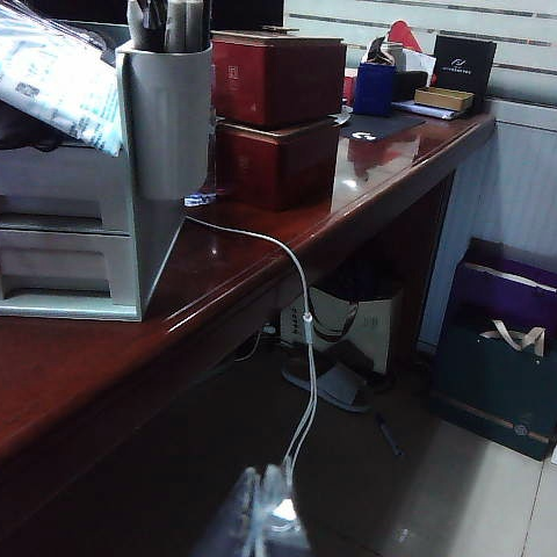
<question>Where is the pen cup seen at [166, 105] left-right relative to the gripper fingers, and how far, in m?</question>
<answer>Left 0.086 m</answer>
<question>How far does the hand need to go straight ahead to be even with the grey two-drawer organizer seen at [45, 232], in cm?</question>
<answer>26.7 cm</answer>
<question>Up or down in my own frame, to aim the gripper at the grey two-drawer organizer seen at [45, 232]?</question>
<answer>Down</answer>
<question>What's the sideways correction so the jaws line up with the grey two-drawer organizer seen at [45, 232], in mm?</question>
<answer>Left 179 mm</answer>
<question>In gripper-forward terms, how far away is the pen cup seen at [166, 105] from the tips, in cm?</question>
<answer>28.1 cm</answer>
